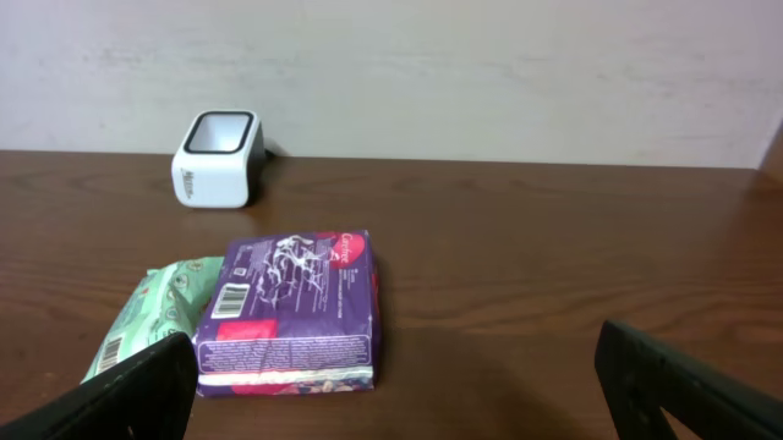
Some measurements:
check: width of the purple pack < 7 cm? Return JSON. Answer: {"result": false}
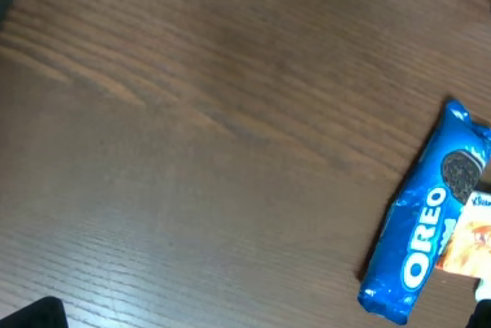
check: width of the glossy blue cookie packet < 2 cm? Return JSON. Answer: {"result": false}
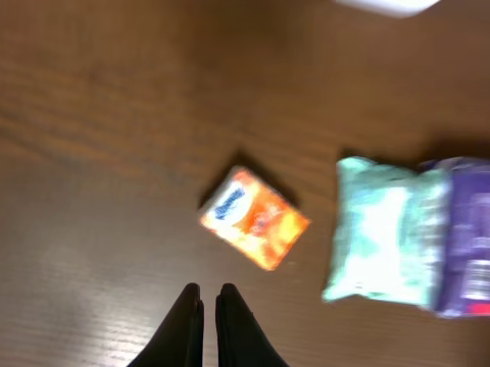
check: width of the packet at (249,215) < 10 cm? Return JSON. Answer: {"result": true}
